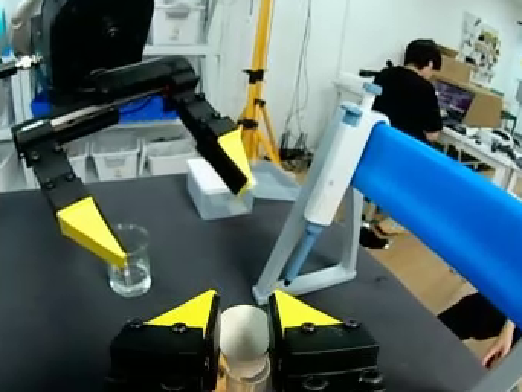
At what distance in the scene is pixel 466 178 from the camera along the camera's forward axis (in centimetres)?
20.9

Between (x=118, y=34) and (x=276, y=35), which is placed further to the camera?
(x=276, y=35)

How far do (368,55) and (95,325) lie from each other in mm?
3070

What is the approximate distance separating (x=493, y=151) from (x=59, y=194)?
5.938ft

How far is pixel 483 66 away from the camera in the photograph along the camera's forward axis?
11.551 ft

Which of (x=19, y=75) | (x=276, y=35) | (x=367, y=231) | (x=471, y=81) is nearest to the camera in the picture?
(x=19, y=75)

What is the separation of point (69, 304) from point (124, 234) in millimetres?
129

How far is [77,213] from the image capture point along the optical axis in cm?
13.7

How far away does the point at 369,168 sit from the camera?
0.962 ft

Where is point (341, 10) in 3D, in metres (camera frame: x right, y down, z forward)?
(0.712, -1.593, 2.392)

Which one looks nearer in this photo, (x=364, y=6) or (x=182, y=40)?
(x=182, y=40)

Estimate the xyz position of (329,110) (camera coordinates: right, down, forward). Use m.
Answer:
(0.628, -0.777, 2.841)

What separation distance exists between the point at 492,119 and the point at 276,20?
2.501 metres

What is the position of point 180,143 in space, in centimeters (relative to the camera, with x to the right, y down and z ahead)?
(-53.6, -34.6, 209.6)

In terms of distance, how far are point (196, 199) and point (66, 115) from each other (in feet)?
1.440

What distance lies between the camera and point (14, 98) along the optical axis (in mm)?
1320

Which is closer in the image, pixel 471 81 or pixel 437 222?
pixel 437 222

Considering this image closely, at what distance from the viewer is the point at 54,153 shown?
0.149 metres

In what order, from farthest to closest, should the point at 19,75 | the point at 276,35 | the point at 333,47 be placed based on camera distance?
1. the point at 333,47
2. the point at 276,35
3. the point at 19,75

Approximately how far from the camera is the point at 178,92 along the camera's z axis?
0.213 metres

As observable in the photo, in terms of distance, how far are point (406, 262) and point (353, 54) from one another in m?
1.913

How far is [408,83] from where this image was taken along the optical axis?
56.06 inches

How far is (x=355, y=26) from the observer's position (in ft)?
8.287
